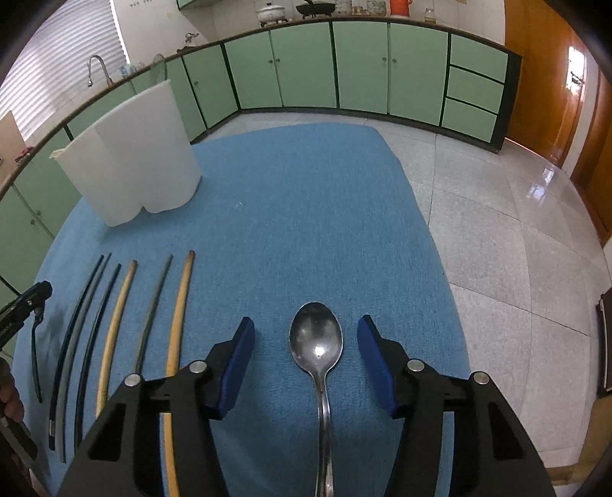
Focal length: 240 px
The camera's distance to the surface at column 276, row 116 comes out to 1614 mm.
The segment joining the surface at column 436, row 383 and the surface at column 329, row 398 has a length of 58 mm.
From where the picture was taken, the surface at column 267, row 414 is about 101 mm away.
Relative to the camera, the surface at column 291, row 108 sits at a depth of 1598 mm.
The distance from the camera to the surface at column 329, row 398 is 104 mm.
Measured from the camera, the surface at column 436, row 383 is 64 mm away.
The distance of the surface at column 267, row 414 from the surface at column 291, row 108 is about 1987 mm.
